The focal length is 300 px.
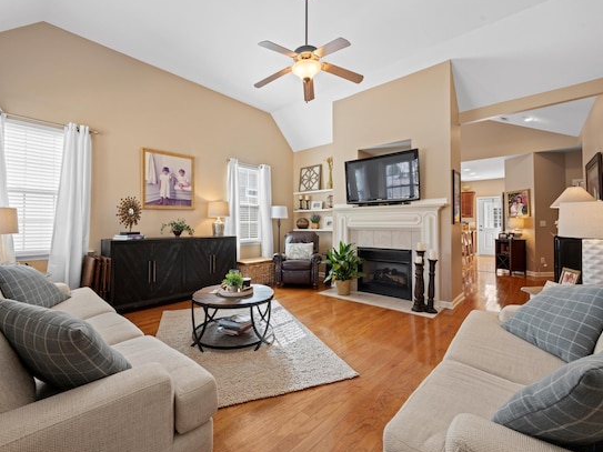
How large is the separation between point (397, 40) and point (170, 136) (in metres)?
3.46

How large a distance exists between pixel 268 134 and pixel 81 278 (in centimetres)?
415

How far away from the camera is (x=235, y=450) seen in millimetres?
1537

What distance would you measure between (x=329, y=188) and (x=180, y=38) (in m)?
3.53

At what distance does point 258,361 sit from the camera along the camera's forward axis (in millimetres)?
2441

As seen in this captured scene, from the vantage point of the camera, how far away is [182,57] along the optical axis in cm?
418

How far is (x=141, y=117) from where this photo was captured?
4.23 meters

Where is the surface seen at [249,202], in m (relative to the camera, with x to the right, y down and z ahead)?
(-1.04, -0.46, 5.85)

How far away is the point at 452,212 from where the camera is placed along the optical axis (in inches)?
164

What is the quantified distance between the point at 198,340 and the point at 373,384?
1503mm

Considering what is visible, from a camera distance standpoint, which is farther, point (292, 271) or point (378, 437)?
point (292, 271)

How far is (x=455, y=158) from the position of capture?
14.2ft

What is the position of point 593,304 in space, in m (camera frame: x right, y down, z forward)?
(1.43, 0.39, 1.57)

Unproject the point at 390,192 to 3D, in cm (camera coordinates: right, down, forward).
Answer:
(129, -49, 448)

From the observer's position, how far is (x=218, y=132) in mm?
5233

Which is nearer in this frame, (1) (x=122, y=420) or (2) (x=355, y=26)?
(1) (x=122, y=420)

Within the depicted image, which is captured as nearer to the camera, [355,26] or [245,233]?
[355,26]

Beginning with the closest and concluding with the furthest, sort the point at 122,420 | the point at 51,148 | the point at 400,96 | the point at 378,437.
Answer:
the point at 122,420, the point at 378,437, the point at 51,148, the point at 400,96

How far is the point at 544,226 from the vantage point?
6709 mm

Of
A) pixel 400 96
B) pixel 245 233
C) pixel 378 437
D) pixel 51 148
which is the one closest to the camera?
pixel 378 437

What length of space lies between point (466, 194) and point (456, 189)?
6.65m

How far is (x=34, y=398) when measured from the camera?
3.37ft

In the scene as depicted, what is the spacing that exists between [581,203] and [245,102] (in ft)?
16.8
